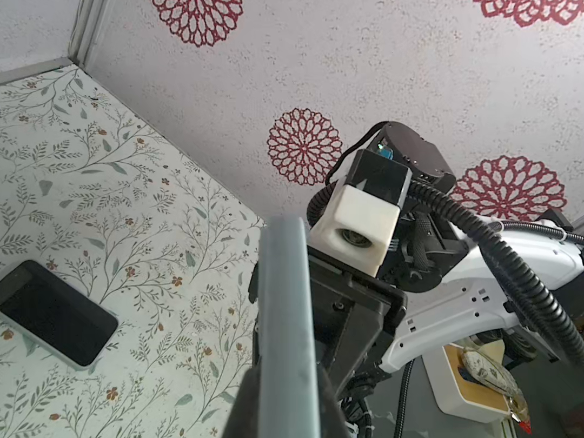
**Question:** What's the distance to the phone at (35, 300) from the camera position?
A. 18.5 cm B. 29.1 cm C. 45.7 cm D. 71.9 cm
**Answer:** C

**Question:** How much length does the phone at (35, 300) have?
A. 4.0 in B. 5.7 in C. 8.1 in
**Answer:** B

